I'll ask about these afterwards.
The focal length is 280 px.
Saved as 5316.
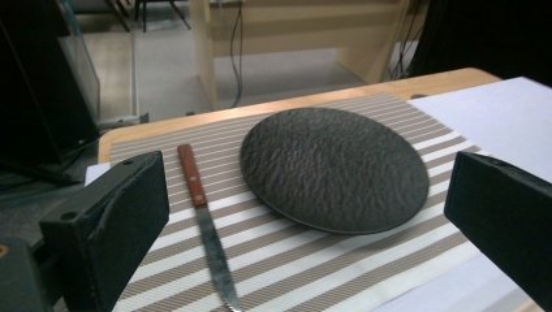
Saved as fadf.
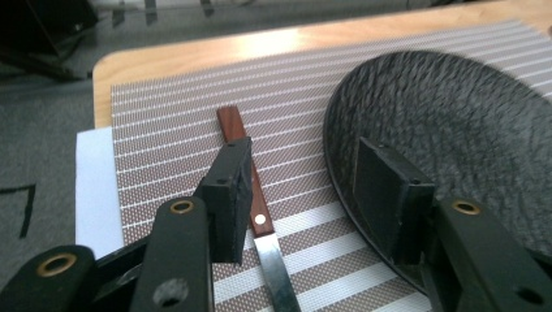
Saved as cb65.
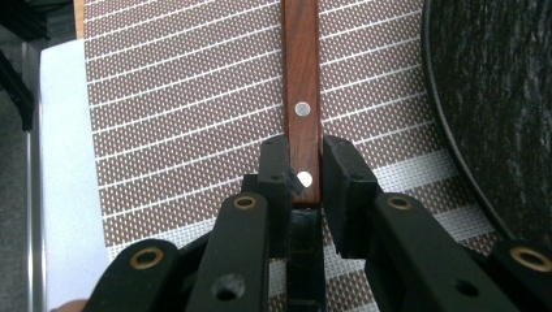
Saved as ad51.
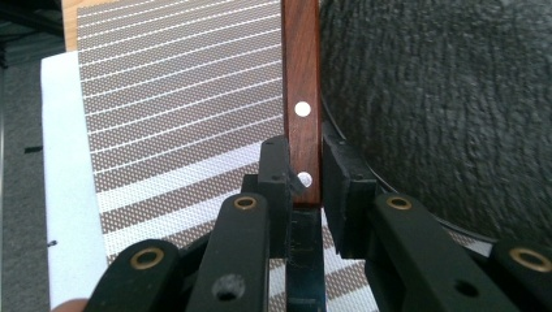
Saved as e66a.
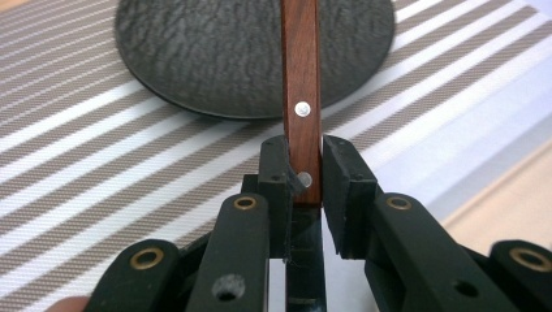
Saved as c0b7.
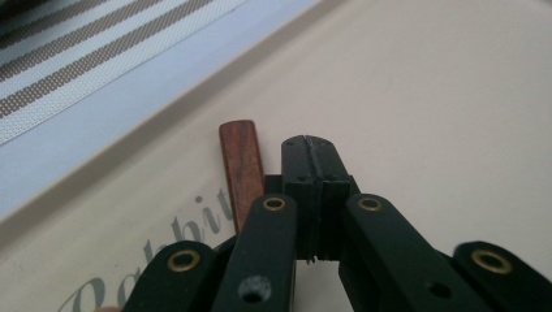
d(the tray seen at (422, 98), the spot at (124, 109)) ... 15.7 cm
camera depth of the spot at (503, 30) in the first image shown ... 122.8 cm
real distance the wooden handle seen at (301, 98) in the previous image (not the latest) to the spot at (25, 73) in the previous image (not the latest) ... 23.0 cm
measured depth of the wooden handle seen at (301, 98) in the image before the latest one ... 10.3 cm
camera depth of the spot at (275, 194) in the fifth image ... 7.6 cm
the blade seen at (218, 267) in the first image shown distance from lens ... 23.3 cm
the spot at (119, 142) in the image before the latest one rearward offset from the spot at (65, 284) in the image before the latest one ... 3.7 cm
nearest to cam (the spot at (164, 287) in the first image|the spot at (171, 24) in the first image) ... The spot at (164, 287) in the first image
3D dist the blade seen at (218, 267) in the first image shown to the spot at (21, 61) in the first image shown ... 122.0 cm
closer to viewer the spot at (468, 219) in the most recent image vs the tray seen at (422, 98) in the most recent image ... The spot at (468, 219) in the most recent image
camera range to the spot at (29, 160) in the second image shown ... 86.4 cm
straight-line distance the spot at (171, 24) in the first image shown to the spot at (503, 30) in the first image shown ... 266.6 cm
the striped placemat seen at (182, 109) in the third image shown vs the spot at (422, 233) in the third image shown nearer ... The spot at (422, 233) in the third image shown
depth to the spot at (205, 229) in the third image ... 11.1 cm
